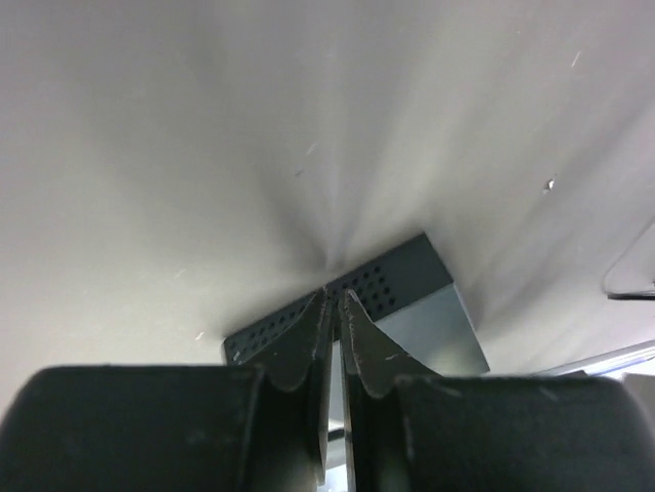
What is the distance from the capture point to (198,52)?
3.16 inches

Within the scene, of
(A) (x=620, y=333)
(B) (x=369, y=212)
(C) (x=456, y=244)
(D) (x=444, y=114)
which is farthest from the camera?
(A) (x=620, y=333)

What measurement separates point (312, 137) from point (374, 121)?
17mm

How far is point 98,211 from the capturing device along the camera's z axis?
103 millimetres

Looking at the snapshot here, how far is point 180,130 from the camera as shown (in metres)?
0.093

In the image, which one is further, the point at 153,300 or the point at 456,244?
the point at 456,244

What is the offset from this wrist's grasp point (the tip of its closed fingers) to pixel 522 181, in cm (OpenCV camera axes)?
(7.1, -4.4, 0.2)

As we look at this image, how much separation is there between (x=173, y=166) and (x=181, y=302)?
0.204 feet

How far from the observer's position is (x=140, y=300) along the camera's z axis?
0.137 meters

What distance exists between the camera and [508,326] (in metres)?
0.288

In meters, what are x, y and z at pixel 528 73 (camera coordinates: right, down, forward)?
(0.055, -0.049, 0.111)

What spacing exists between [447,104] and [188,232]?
0.083 metres

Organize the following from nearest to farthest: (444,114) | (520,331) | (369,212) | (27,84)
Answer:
(27,84) → (444,114) → (369,212) → (520,331)

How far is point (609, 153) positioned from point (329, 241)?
4.56 inches

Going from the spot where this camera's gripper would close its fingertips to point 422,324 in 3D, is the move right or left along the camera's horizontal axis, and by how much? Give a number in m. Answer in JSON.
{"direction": "right", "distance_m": 0.034}

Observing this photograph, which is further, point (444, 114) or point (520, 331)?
point (520, 331)

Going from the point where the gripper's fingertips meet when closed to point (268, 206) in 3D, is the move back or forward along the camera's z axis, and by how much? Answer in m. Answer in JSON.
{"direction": "back", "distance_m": 0.029}

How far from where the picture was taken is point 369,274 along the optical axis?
0.157 meters

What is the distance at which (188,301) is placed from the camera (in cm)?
14.6

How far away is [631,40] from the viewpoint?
113mm

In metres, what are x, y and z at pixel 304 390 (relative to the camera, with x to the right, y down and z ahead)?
(-0.005, 0.023, 0.065)

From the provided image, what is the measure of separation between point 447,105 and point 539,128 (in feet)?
0.136

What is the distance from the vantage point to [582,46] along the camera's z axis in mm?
109

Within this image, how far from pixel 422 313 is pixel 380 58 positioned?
0.091 metres

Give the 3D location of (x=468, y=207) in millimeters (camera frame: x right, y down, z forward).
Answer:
(52, -15, 154)

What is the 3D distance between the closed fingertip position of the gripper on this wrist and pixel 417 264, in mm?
33

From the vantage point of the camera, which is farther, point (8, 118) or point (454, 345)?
point (454, 345)
